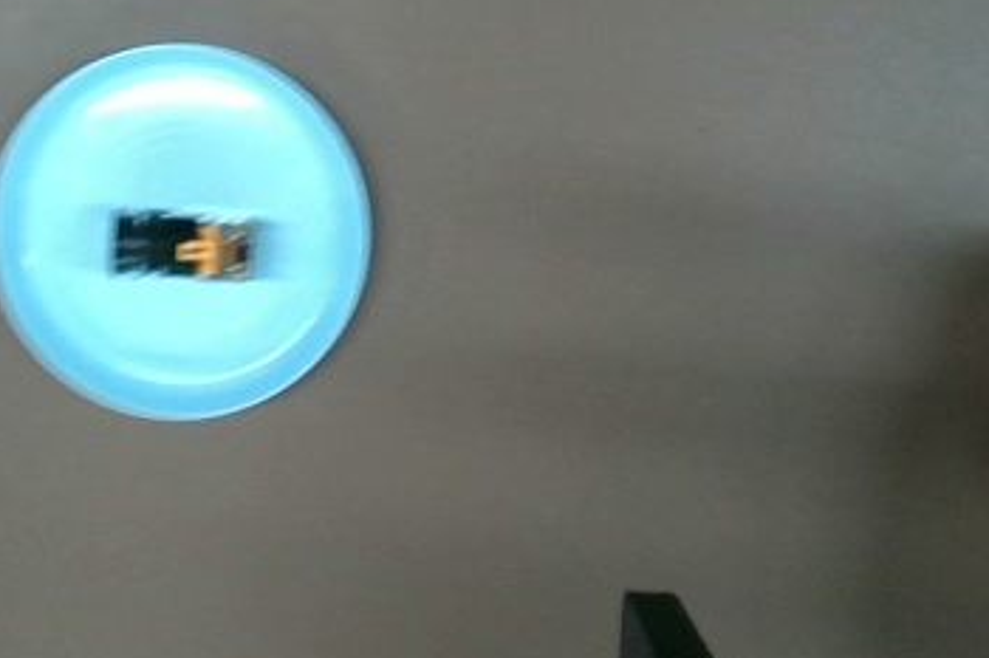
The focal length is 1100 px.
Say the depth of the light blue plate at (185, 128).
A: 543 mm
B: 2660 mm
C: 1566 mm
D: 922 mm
A
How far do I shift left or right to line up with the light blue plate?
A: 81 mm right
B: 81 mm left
B
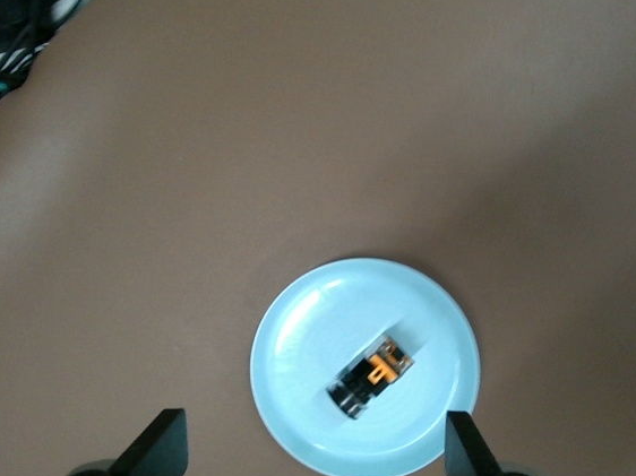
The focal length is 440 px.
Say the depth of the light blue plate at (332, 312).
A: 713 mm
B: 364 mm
B
